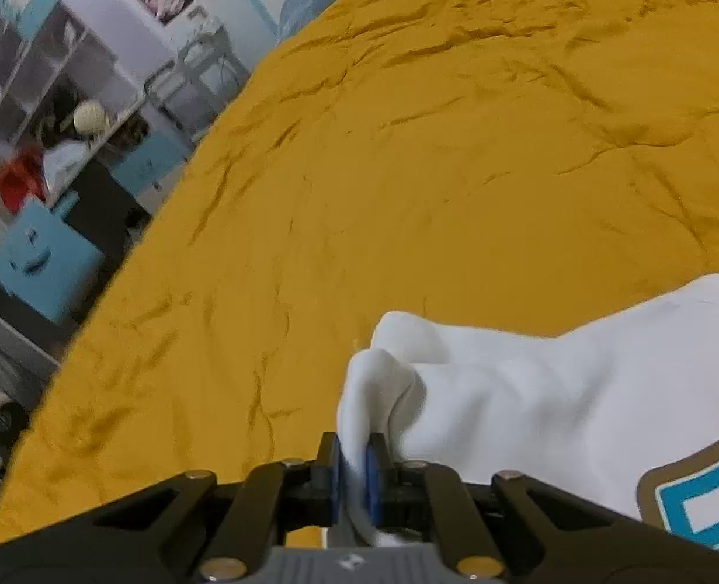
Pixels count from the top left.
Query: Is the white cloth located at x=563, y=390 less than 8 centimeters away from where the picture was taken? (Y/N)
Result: N.
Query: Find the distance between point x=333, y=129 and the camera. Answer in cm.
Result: The depth is 65.5 centimeters.
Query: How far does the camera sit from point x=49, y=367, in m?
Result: 1.725 meters.
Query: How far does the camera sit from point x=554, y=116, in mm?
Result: It's roughly 381 millimeters from the lens.
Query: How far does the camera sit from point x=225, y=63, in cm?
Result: Looks like 154.4 centimeters.
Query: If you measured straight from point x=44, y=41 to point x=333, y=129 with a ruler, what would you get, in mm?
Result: ~1881 millimeters
